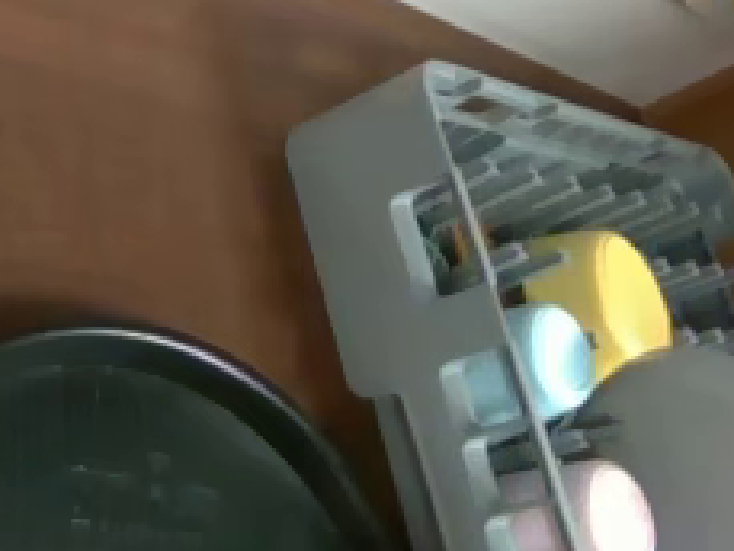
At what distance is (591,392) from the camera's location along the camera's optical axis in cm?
63.4

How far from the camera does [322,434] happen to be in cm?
53.0

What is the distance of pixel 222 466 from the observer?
0.491 meters

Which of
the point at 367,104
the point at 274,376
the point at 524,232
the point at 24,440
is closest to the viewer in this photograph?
the point at 24,440

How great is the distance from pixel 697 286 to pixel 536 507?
383 mm

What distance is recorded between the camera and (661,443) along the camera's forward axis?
0.602 meters

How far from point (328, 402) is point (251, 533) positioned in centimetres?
10.5

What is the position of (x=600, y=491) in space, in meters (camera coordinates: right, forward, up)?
(0.116, 0.554, -0.108)

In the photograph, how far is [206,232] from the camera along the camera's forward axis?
0.549m

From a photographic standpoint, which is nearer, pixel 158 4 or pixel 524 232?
pixel 158 4

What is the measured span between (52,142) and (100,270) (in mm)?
66

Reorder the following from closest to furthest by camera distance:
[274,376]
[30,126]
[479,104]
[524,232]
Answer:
[30,126], [274,376], [479,104], [524,232]

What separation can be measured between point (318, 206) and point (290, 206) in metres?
0.017

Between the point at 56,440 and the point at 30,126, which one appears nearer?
the point at 56,440

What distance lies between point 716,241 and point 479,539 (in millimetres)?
484

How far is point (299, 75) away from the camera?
26.37 inches

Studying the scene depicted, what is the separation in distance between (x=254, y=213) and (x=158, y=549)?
208 mm

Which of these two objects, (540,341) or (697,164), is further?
(697,164)

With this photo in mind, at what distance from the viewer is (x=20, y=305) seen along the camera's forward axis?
439 millimetres

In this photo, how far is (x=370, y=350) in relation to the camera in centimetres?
58.7

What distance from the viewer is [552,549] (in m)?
0.532

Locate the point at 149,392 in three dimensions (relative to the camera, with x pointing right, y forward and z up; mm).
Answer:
(-100, 470, -53)

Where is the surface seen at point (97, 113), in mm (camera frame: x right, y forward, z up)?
(-137, 515, 82)
